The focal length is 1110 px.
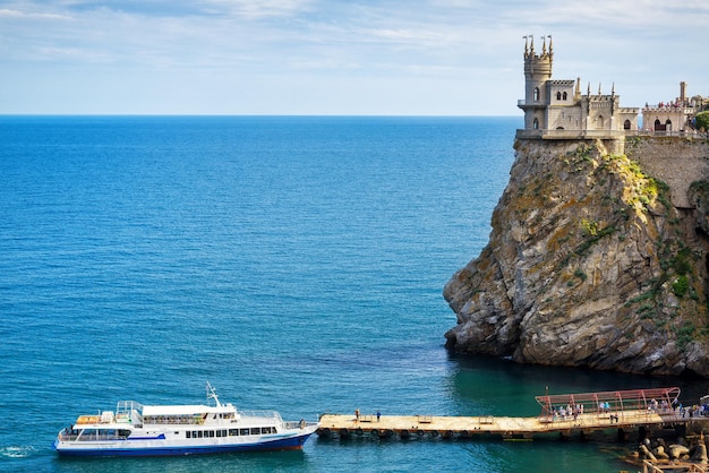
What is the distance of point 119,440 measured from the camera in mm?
79875

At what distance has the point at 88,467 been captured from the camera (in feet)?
253

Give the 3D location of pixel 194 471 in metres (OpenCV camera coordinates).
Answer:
(-11.12, 16.31, 77.06)

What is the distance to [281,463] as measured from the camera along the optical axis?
260ft

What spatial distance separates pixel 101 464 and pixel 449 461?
24490 mm

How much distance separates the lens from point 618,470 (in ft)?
250

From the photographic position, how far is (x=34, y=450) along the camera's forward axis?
255 feet

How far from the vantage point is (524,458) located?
7969 cm

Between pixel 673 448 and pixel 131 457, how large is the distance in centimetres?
3857

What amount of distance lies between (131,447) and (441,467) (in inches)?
876

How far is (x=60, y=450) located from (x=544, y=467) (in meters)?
33.9

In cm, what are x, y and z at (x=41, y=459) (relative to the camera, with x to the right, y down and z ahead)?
(-2168, 1549, 7688)

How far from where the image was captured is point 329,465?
256 feet

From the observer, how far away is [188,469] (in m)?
77.6

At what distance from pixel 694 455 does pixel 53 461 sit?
44.9 m

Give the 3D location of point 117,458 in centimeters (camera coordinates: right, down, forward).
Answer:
(-1699, 1593, 7950)

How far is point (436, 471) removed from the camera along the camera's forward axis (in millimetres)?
76062

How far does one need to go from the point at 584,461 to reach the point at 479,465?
7641 millimetres
